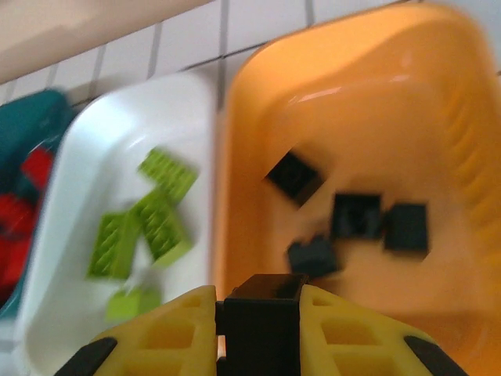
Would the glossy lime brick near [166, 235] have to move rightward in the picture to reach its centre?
yes
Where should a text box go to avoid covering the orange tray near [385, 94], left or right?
left
